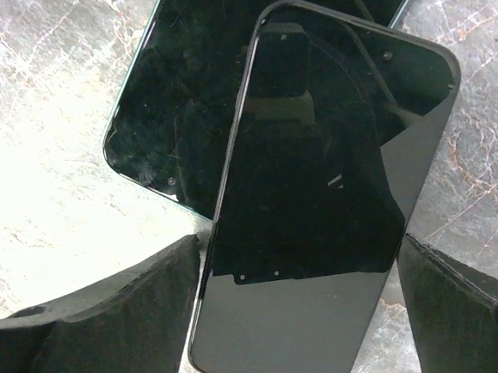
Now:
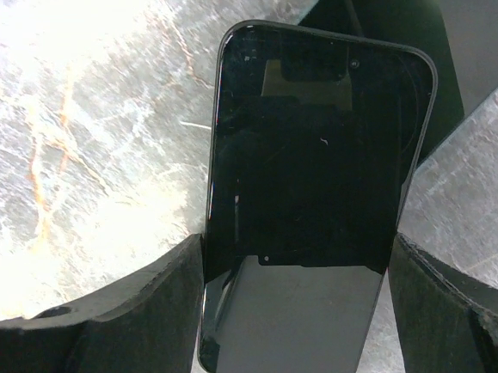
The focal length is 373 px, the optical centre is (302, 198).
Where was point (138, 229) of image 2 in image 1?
[57, 267]
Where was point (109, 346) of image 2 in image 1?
on the gripper
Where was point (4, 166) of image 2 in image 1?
out of view
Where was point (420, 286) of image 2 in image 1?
on the gripper
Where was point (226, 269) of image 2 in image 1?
moved
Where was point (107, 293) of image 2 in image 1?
on the gripper
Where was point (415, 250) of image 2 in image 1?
on the gripper
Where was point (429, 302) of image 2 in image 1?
on the gripper
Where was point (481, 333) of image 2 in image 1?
on the gripper
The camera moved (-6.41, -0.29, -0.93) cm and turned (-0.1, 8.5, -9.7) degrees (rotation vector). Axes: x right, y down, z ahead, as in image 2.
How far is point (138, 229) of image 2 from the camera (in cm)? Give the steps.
In image 1: (57, 267)
Lens distortion: small
Without the rotation = (57, 267) rotated by (0.1, -8.5, 9.7) degrees = (-41, 222)
Disparity in x = -41 − 138 = -179 px
Pixels from centre = -41 − 302 = -343 px
Depth = (focal length × move right − pixels from centre × move ahead) ÷ disparity = (373 × (-6.41) − (-343) × (-0.93)) ÷ (-179) = (-2390.93 − 318.99) ÷ (-179) = -2709.92 ÷ (-179) = 15.1 cm
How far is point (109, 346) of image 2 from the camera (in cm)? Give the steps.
In image 1: it moves with the camera, so can't triangulate
Estimated depth ≈ 7.0 cm
